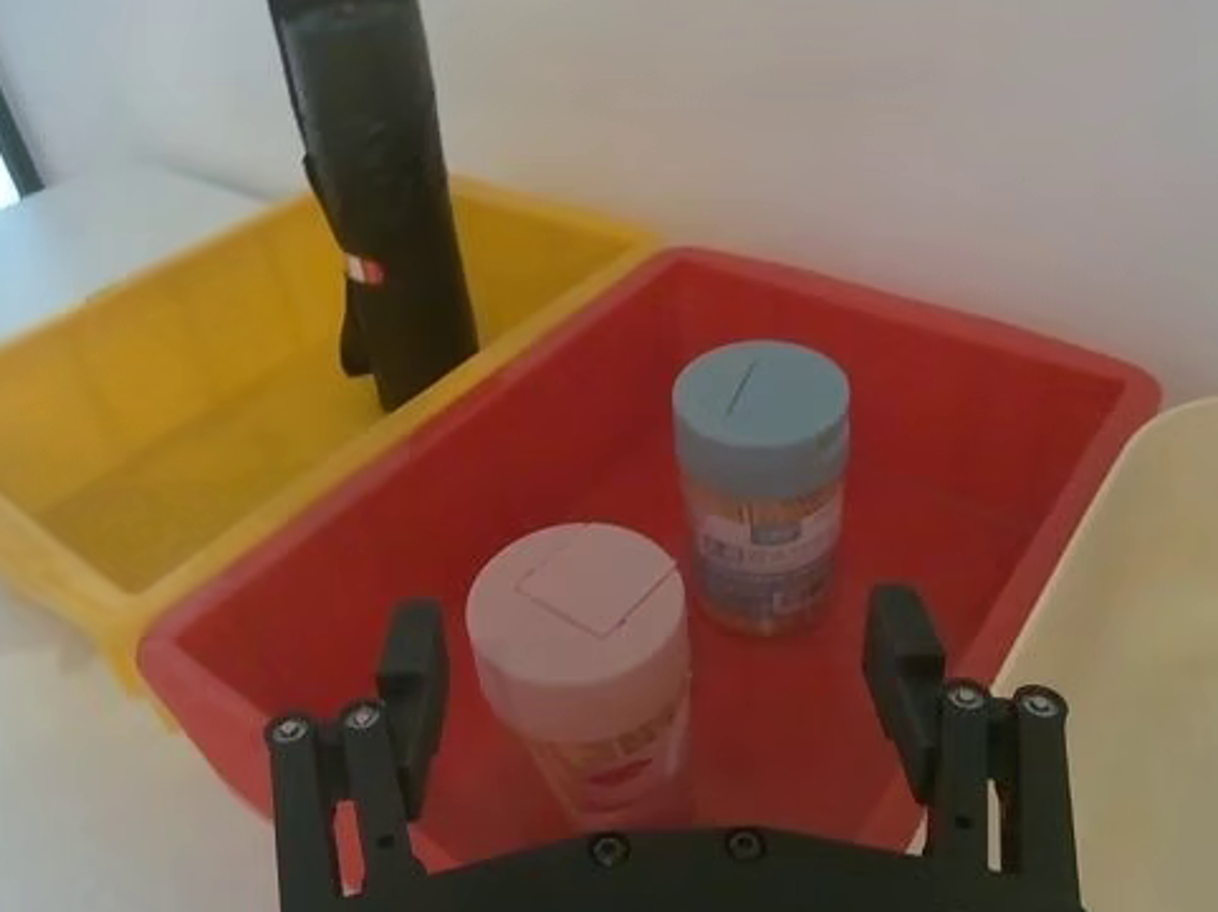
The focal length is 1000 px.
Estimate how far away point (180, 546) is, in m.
0.378
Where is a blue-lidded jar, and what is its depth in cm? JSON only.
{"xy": [759, 408], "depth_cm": 27.2}
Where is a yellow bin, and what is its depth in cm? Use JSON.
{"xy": [120, 448], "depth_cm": 41.3}
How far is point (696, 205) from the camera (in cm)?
41.7
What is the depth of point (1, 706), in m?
0.326
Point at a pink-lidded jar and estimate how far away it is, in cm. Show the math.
Pixel: (574, 612)
Edges: (480, 687), (689, 668)
Span in pixels = √((689 − 480)² + (687 − 668)²) = 210 px
Physical span ≈ 4.6 cm
Distance from the camera = focal length × physical span ÷ span in pixels = 1000 × 4.6 ÷ 210 = 21.9 cm
